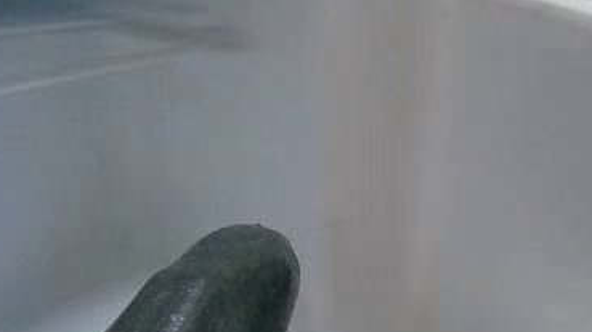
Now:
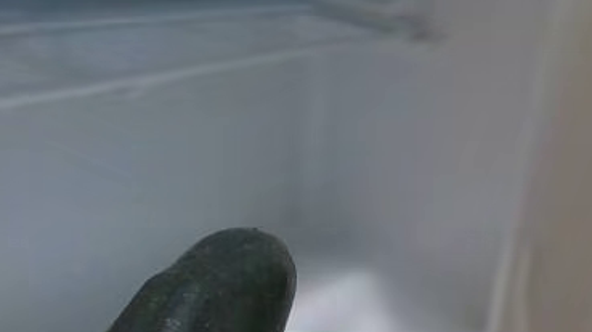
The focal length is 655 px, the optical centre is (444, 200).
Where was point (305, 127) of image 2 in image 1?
[113, 145]
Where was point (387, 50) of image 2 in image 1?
[192, 62]
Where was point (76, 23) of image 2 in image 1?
out of view
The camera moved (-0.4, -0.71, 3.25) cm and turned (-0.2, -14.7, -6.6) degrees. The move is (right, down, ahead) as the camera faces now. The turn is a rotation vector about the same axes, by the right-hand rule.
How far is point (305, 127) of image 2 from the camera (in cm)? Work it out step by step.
Same point in image 1: (113, 145)
Lens distortion: small
Without the rotation = (113, 145) rotated by (0.2, 14.7, 6.6) degrees = (311, 122)
Parallax in x = 311 - 305 = 6 px, too small to triangulate
Depth ≈ 46.7 cm
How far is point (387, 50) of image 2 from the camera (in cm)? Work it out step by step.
Same point in image 1: (192, 62)
Lens distortion: small
Without the rotation = (192, 62) rotated by (0.2, 14.7, 6.6) degrees = (387, 51)
Parallax in y = 51 - 50 = 1 px, too small to triangulate
Depth ≈ 42.7 cm
